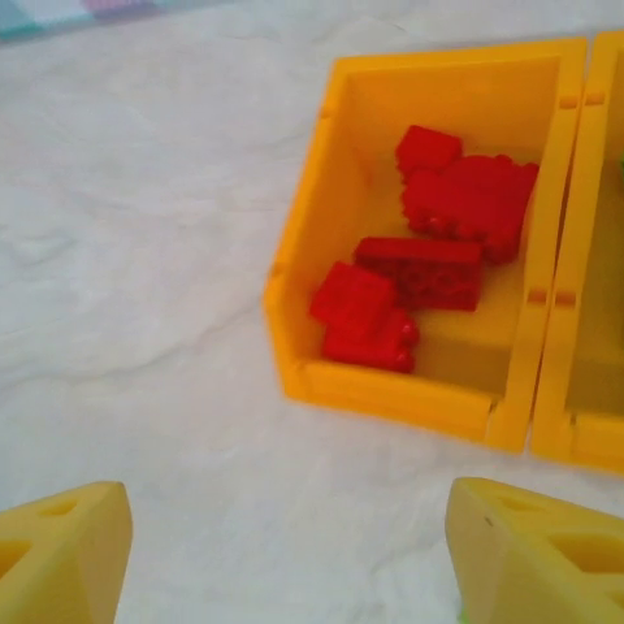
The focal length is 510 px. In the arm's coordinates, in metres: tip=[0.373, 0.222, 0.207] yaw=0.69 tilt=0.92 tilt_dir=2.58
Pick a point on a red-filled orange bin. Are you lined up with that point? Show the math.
Red-filled orange bin: pixel (389, 393)
Going straight down, the gripper lands at: (432, 518)
Error right in the picture ~ -0.007 m
Error up in the picture ~ 0.055 m
Picture right, in the arm's axes = (cos(yaw), sin(yaw)) = (cos(0.69), sin(0.69)) = (0.771, 0.637)
Picture up, in the arm's axes = (-sin(yaw), cos(yaw)) = (-0.637, 0.771)
Move = error right * picture right + error up * picture up = -0.007 * (0.771, 0.637) + 0.055 * (-0.637, 0.771) = (-0.040, 0.038) m
Target = tip + move = (0.373, 0.222) + (-0.040, 0.038) = (0.333, 0.260) m
Distance to move = sqrt((-0.040)**2 + 0.038**2) = 0.055 m
Lined up (within 0.02 m)? 0.055 >= 0.02, so no
